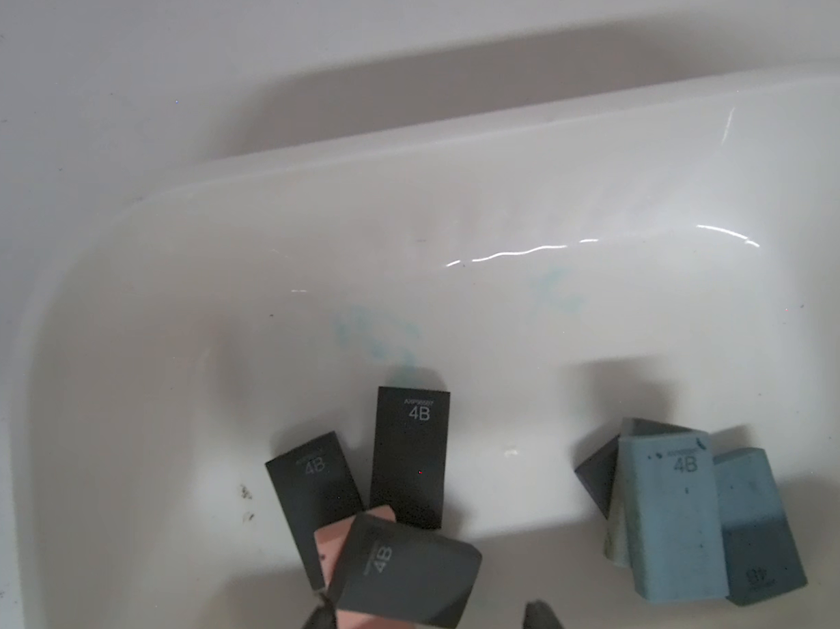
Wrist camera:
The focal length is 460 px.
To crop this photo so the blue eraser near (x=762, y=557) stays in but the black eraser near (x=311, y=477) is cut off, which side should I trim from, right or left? left
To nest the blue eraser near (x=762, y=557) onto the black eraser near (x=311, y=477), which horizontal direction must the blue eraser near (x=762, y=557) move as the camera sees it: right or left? left
